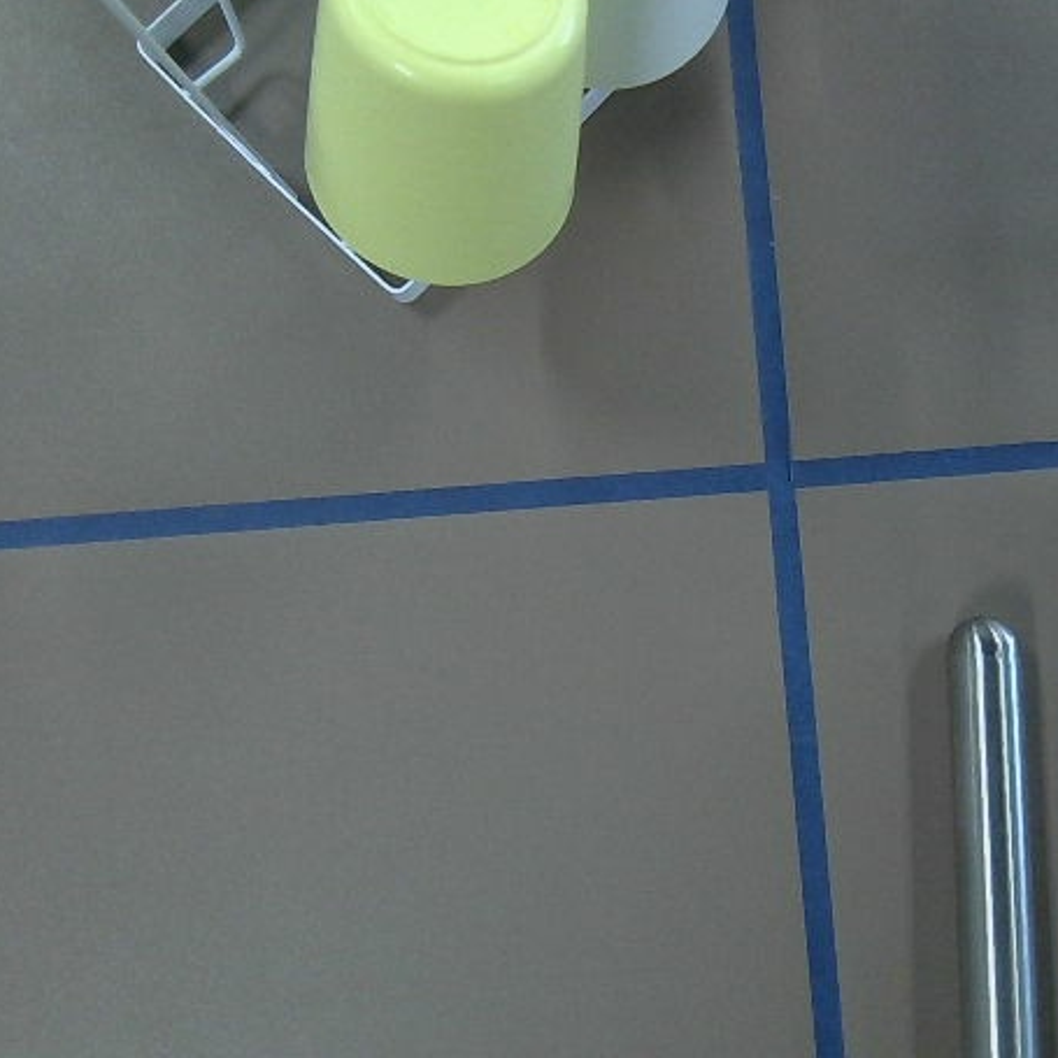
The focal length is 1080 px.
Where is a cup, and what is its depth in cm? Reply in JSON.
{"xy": [447, 70], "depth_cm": 23.1}
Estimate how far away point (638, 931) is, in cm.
37.5
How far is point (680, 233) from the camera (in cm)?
39.0
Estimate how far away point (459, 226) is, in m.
0.274
